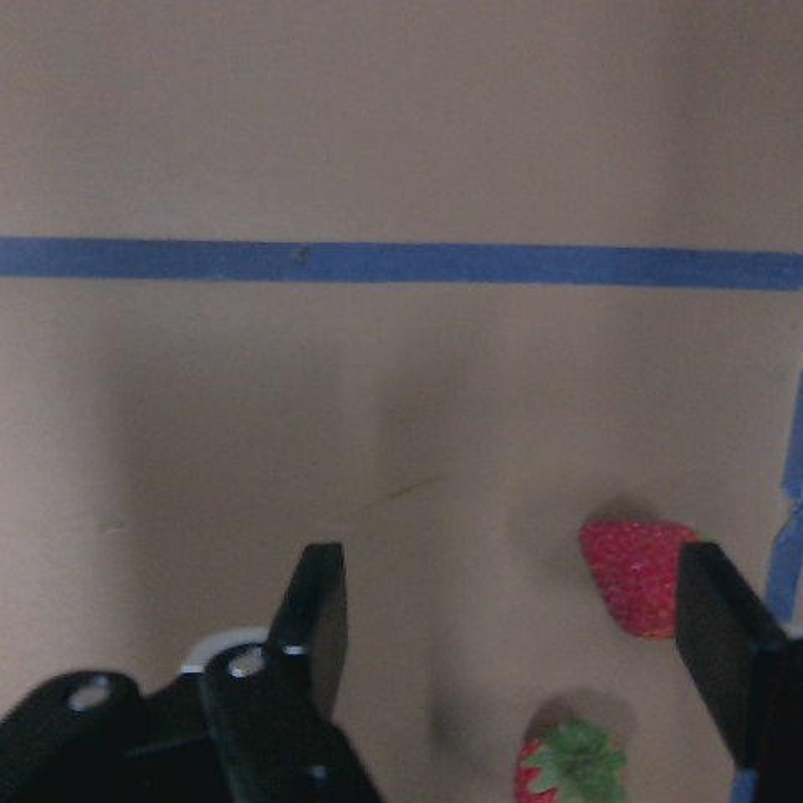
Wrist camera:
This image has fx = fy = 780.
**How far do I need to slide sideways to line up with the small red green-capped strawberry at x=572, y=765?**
For the small red green-capped strawberry at x=572, y=765: 20 millimeters to the right.

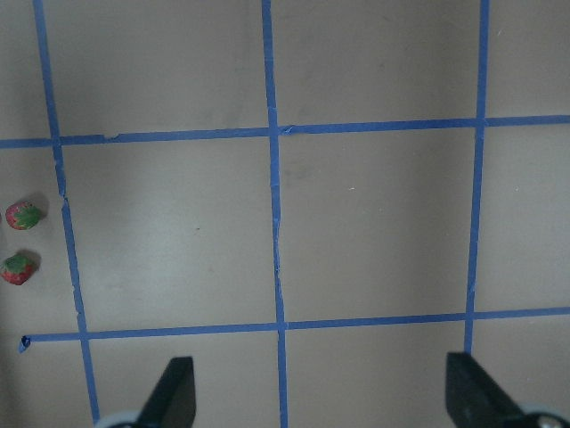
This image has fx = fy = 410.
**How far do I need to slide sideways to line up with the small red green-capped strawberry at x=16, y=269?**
For the small red green-capped strawberry at x=16, y=269: 324 millimeters to the left.

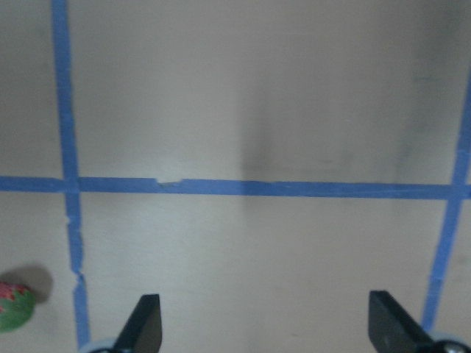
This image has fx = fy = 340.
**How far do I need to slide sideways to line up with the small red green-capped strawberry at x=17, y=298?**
For the small red green-capped strawberry at x=17, y=298: 152 millimeters to the left.

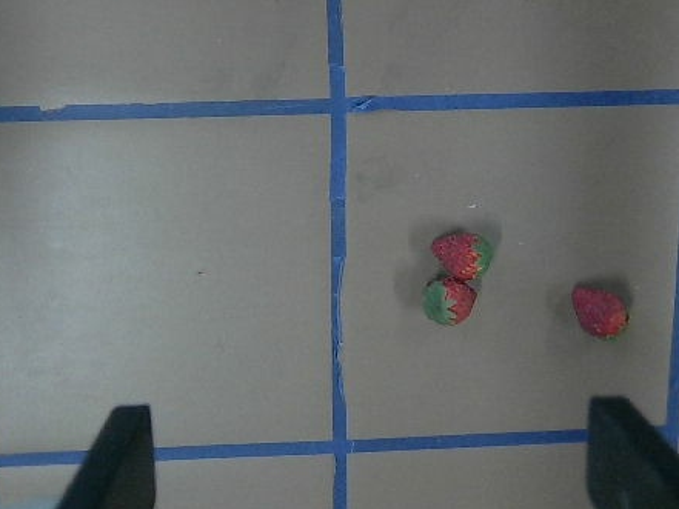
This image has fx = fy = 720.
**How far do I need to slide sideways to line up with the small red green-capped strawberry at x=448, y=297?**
For the small red green-capped strawberry at x=448, y=297: 72 millimeters to the right.

